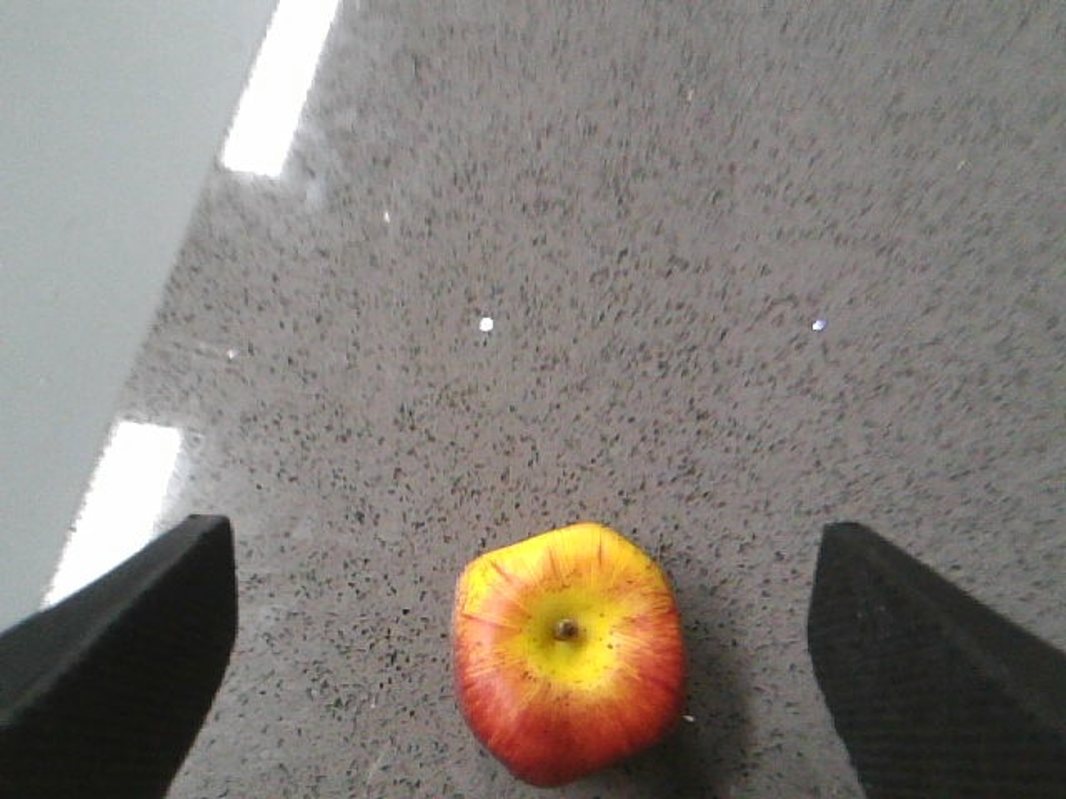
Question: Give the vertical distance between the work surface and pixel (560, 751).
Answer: approximately 6.2 cm

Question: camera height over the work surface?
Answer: approximately 28.5 cm

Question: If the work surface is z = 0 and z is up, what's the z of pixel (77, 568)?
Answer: approximately 0.0 cm

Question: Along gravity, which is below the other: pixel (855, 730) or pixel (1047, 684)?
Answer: pixel (855, 730)

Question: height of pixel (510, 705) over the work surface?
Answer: approximately 6.2 cm

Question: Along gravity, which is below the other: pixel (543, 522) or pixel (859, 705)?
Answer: pixel (543, 522)

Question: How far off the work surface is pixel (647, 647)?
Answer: approximately 6.3 cm

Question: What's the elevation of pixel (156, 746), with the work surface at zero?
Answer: approximately 18.0 cm

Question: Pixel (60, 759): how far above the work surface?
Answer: approximately 19.8 cm

